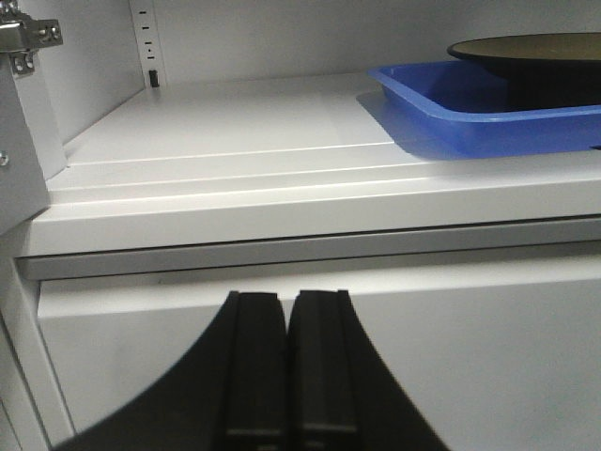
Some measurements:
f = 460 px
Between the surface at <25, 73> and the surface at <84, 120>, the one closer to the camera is the surface at <25, 73>.
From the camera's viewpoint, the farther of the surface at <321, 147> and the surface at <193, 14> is the surface at <193, 14>.
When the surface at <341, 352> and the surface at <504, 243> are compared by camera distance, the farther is the surface at <504, 243>.
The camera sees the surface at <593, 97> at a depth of 0.343 meters.
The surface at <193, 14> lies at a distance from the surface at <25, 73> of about 0.405 meters.
